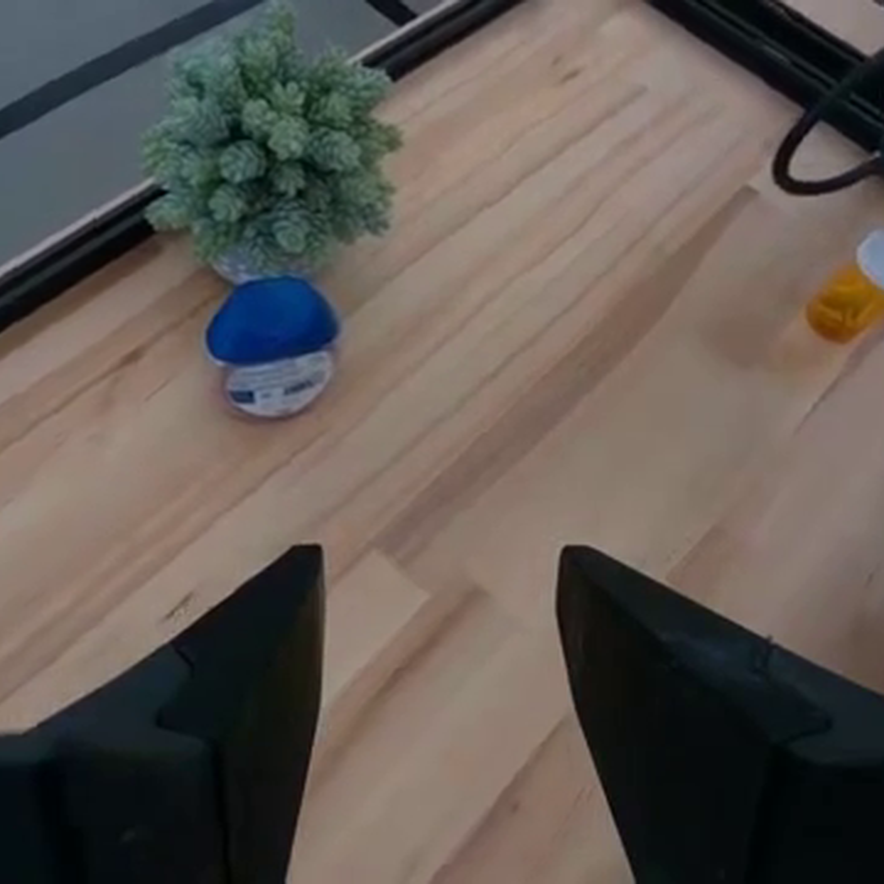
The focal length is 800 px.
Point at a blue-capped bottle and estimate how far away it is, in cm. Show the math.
Pixel: (276, 322)
Opposite edges: (207, 347), (335, 347)
Span in pixels = 335 − 207 = 128 px
Real span ≈ 6.8 cm
Distance from the camera = focal length × real span ÷ span in pixels = 800 × 6.8 ÷ 128 = 42.5 cm
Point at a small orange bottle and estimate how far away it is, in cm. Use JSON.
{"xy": [865, 293], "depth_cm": 51.4}
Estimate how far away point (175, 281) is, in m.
0.513
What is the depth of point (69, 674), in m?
0.403
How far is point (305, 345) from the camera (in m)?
0.417
